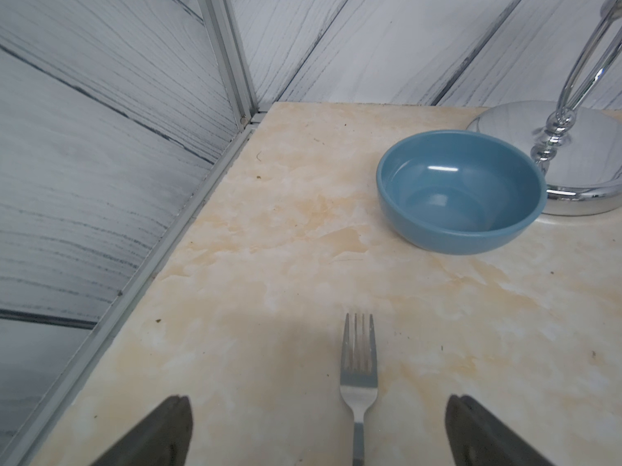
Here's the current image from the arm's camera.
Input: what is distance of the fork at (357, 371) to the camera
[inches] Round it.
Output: Approx. 7 inches
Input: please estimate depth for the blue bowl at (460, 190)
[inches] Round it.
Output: Approx. 10 inches
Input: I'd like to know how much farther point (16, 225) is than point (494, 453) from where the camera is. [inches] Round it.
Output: Approx. 5 inches
